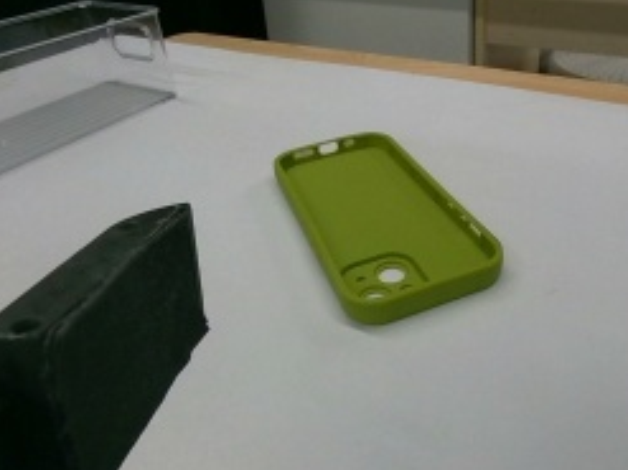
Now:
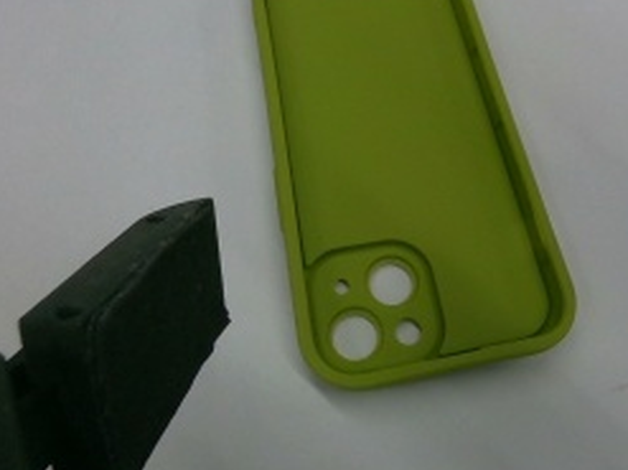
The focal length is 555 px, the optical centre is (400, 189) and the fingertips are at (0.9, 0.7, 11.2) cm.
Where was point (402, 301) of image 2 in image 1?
[400, 280]
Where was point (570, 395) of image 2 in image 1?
[519, 297]
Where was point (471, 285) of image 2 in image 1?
[440, 261]
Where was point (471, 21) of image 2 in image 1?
[408, 161]
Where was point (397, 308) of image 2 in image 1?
[398, 283]
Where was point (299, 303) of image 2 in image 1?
[338, 287]
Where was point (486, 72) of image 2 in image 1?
[423, 177]
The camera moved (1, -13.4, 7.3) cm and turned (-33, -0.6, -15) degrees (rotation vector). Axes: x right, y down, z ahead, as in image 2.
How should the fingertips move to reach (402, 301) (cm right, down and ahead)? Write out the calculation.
In image 1: (400, 280)
Lens distortion: small
With the camera's turn undone = (400, 280) rotated by (33, 0.6, 15) degrees = (426, -53)
Shift in y = -53 − 301 = -354 px
Pixels from centre = -53 − 189 = -242 px
Depth = (focal length × move down − pixels from centre × move ahead) / shift = (555 × (-13.4) − (-242) × 7.3) / (-354) = (-7437 − (-1766.6)) / (-354) = -5670.4 / (-354) = 16.0 cm
Right of the camera = (x − centre x) × depth / focal length = (402 − 400) × 16.0 / 555 = 0.1 cm
Down from the camera = (y − centre y) × depth / focal length = (301 − 189) × 16.0 / 555 = 3.2 cm
Offset = (right, down, depth) − fingertips = (0.1, 3.2, 16.0) − (0.9, 0.7, 11.2) = (-0.8, 2.5, 4.8) cm
Between the fingers? no
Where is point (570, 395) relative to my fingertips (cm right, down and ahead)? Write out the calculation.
In image 1: (519, 297)
Lens distortion: small
With the camera's turn undone = (519, 297) rotated by (33, 0.6, 15) degrees = (541, 0)
Shift in y = 0 − 395 = -395 px
Pixels from centre = 0 − 189 = -189 px
Depth = (focal length × move down − pixels from centre × move ahead) / shift = (555 × (-13.4) − (-189) × 7.3) / (-395) = (-7437 − (-1379.7)) / (-395) = -6057.3 / (-395) = 15.3 cm
Right of the camera = (x − centre x) × depth / focal length = (570 − 400) × 15.3 / 555 = 4.7 cm
Down from the camera = (y − centre y) × depth / focal length = (395 − 189) × 15.3 / 555 = 5.7 cm
Offset = (right, down, depth) − fingertips = (4.7, 5.7, 15.3) − (0.9, 0.7, 11.2) = (3.8, 5.0, 4.1) cm
Between the fingers? no
